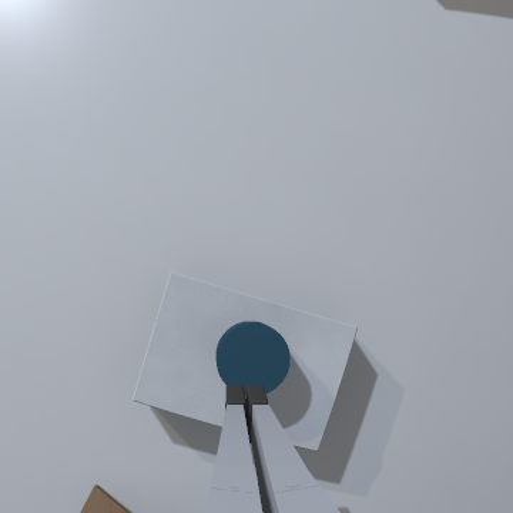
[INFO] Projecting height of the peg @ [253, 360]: 1.5 cm
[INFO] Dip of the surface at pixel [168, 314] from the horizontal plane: 0°
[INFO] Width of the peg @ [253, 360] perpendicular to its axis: 2.9 cm
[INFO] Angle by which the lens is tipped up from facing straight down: 7°
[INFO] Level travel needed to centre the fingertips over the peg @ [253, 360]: 1.3 cm
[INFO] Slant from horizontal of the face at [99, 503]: 27°
